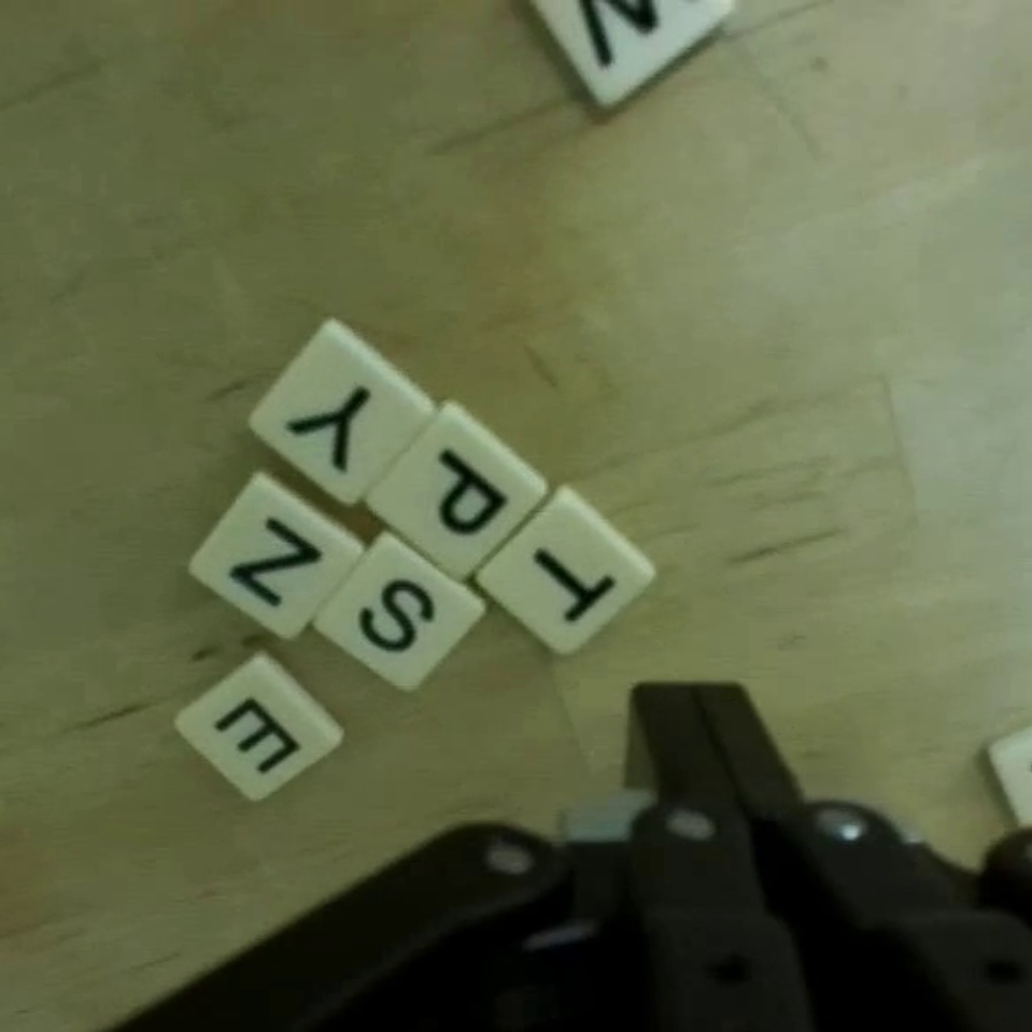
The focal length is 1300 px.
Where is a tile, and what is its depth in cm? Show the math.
Location: (403, 612)
Endpoints: (351, 577), (450, 651)
Span in pixels = √((450 − 351)² + (651 − 577)²) = 124 px
Physical span ≈ 1.8 cm
Distance from the camera = focal length × physical span / span in pixels = 1300 × 1.8 / 124 = 18.9 cm
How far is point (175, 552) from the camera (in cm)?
18.8
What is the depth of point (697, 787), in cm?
13.8
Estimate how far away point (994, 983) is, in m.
0.095
